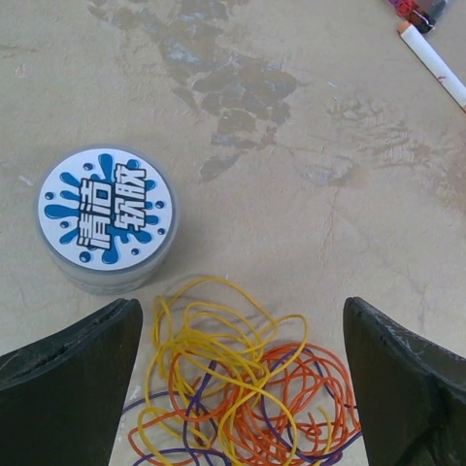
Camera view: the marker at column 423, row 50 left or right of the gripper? right
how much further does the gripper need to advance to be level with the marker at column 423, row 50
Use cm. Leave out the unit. 28.9
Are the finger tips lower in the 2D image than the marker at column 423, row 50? yes
